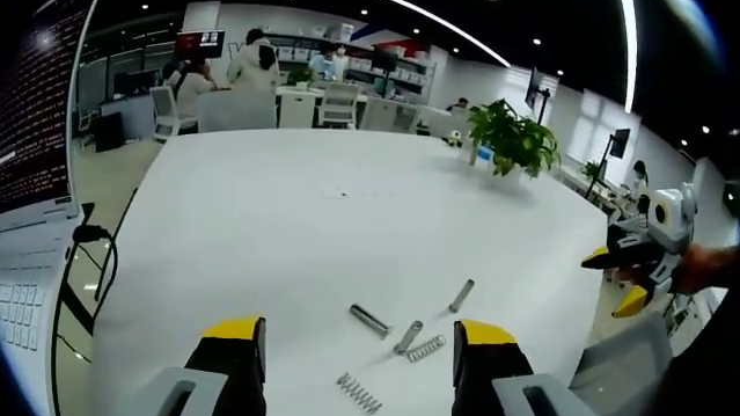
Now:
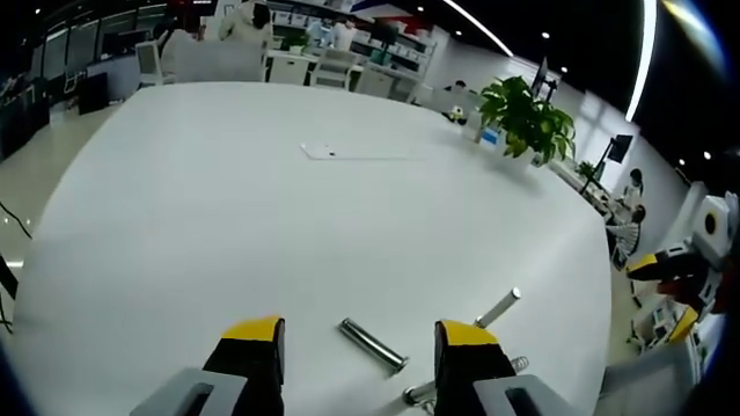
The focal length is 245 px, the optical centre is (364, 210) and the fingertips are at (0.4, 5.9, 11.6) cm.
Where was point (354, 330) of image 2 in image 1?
[360, 311]
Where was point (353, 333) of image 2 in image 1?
[359, 313]
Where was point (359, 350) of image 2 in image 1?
[363, 323]
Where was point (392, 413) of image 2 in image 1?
[385, 359]
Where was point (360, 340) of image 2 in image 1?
[363, 317]
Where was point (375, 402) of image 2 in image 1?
[374, 352]
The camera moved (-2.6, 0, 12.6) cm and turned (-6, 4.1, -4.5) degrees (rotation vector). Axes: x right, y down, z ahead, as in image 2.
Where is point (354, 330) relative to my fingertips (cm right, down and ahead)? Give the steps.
Same point in image 1: (360, 311)
Lens distortion: small
With the camera's turn undone = (360, 311) rotated by (6, -4.1, 4.5) degrees = (336, 281)
Shift in y = 281 - 330 = -49 px
Pixels from centre = 281 - 210 = 71 px
Depth = (focal length × move down - pixels from centre × move ahead) / shift = (245 × 0 - 71 × 12.6) / (-49) = (0 - 894.6) / (-49) = -894.6 / (-49) = 18.3 cm
Right of the camera ≈ -0.8 cm
Down from the camera ≈ 9.8 cm
Offset = (right, down, depth) - fingertips = (-0.8, 9.8, 18.3) - (0.4, 5.9, 11.6) = (-1.2, 3.9, 6.7) cm
Would the fingertips close on that exact spot? no
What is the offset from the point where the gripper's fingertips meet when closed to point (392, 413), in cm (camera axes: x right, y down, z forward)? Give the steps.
Same point in image 1: (385, 359)
Lens distortion: too large to triangulate
Depth ≈ 13.0 cm
Right of the camera ≈ 2.0 cm
Down from the camera ≈ 14.5 cm
Offset = (right, down, depth) - fingertips = (2.0, 14.5, 13.0) - (0.4, 5.9, 11.6) = (1.6, 8.6, 1.4) cm
Would the fingertips close on that exact spot? no
